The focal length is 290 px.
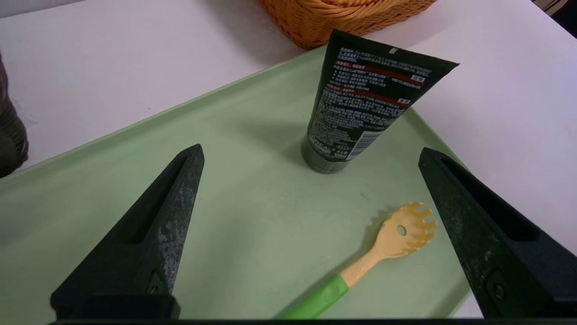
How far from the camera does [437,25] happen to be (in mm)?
411

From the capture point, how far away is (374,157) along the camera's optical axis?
11.25 inches

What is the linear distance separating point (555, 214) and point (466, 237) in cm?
31.4

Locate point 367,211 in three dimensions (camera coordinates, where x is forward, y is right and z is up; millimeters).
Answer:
(259, 71, -42)

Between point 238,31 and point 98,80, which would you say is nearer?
point 98,80

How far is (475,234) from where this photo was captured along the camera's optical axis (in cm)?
8.5

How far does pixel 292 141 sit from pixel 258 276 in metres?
0.123

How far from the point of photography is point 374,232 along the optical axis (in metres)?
0.252

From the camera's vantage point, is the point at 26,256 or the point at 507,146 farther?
the point at 507,146

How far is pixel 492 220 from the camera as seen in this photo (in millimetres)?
80

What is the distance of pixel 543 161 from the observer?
33.4 cm

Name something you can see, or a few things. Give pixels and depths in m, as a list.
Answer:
- tube (360,108): 0.198 m
- spoon (396,235): 0.246 m

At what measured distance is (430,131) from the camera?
304 mm

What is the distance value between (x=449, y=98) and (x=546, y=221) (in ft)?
0.540

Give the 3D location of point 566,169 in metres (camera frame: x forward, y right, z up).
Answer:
(0.336, 0.326, -0.005)

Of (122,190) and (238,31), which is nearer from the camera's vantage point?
(122,190)

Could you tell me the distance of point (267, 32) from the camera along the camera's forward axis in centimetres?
33.4

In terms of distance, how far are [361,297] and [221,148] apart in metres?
0.168
